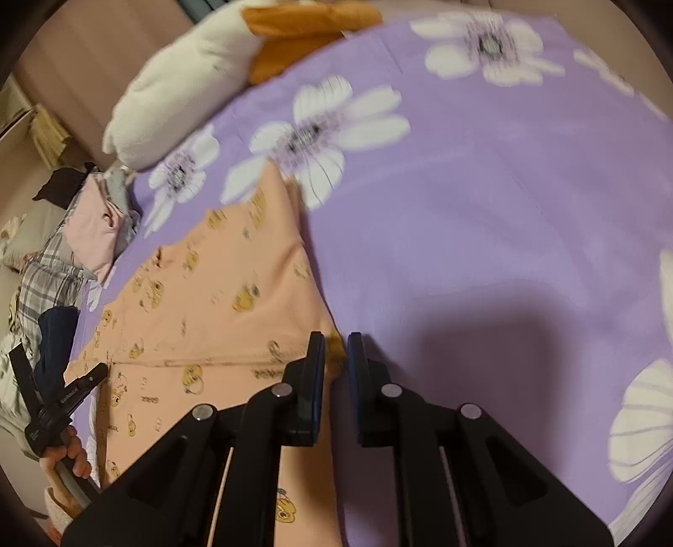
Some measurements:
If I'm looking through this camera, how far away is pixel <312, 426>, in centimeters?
6.7 cm.
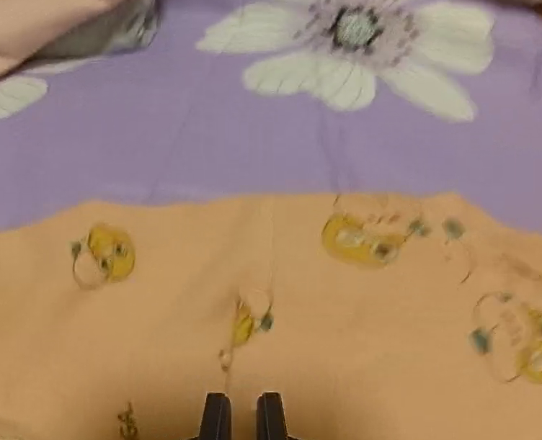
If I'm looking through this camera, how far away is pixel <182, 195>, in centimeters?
20.6 cm.
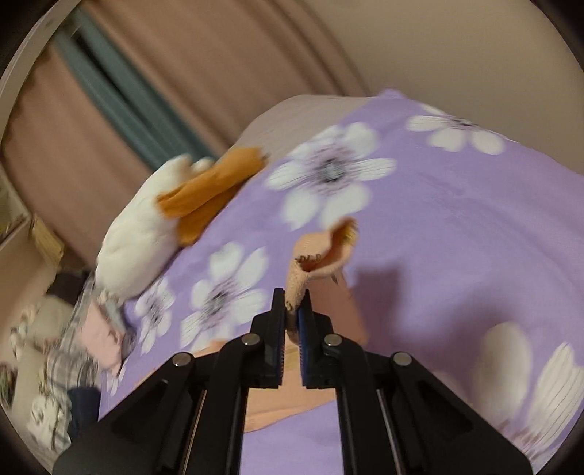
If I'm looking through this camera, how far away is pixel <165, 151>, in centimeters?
101.9 cm.
